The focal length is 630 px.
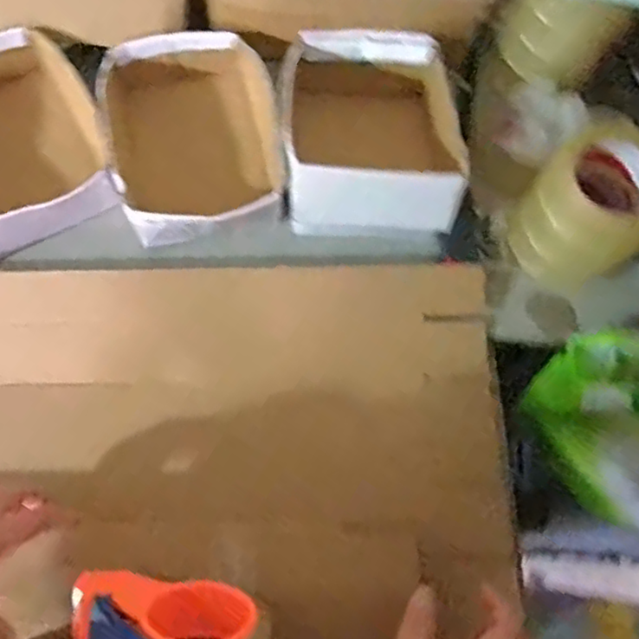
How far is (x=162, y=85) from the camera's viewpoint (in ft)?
2.37

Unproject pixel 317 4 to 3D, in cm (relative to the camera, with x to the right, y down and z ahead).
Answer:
(-0.2, -36.1, 69.2)

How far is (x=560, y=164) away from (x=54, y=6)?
64.8 centimetres

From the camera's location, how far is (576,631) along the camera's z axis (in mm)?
1442

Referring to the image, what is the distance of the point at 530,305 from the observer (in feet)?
2.26

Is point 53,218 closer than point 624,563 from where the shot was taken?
Yes

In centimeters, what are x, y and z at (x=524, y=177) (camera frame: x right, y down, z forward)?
(22.4, -15.8, 70.1)

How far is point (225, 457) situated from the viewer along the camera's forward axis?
0.62 metres

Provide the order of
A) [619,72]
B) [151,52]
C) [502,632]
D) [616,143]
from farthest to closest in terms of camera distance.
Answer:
1. [619,72]
2. [151,52]
3. [616,143]
4. [502,632]

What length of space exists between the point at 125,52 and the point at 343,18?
0.25 meters

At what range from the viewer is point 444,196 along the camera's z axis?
1.913 ft

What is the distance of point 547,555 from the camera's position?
92.3 cm

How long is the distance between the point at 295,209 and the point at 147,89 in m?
0.27

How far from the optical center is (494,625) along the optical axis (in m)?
0.46

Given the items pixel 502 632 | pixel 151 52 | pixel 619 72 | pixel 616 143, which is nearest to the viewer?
pixel 502 632

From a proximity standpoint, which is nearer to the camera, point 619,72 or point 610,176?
point 610,176

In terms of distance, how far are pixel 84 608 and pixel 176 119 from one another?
0.52 m

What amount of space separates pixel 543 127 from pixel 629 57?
0.556 ft

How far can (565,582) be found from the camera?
0.84 meters

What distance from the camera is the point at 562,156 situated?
61.5cm

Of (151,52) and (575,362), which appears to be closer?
(575,362)

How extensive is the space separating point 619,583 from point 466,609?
1.146 feet

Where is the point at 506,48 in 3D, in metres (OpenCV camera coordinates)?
(0.223, -0.327, 0.748)
